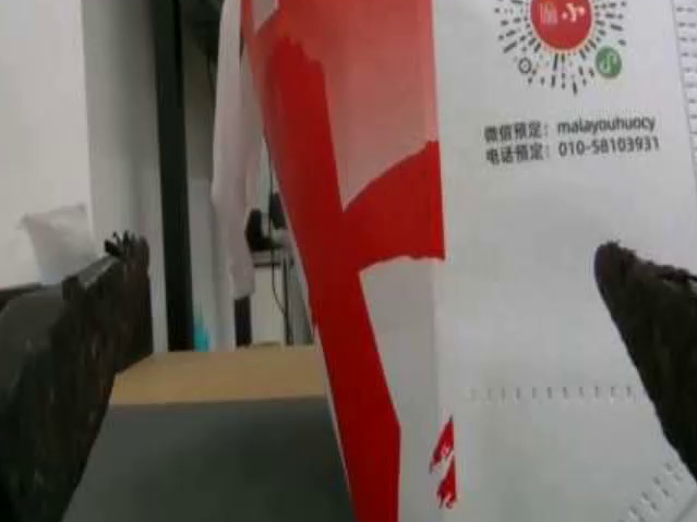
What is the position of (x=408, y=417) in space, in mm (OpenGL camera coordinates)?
(22, -44, -199)

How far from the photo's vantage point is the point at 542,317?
0.187m

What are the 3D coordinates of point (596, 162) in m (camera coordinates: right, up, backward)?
(0.086, 0.026, -0.188)

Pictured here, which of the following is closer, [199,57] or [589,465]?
[589,465]

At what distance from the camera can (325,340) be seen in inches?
9.49

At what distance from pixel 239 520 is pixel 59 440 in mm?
282

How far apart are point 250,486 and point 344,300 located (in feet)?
0.705

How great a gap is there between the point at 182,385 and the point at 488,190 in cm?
54.5

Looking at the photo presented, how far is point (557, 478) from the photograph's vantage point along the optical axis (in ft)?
0.607

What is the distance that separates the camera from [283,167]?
0.850ft

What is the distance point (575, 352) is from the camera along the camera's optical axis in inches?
7.31

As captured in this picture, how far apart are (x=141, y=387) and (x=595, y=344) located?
0.587 meters

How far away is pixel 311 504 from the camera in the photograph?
1.198 feet

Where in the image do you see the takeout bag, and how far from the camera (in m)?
[564,301], 0.186 m

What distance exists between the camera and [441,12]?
0.644 ft

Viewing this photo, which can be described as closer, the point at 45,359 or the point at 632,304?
the point at 45,359

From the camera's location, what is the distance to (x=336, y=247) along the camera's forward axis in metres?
0.225

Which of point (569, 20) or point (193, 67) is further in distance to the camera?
point (193, 67)
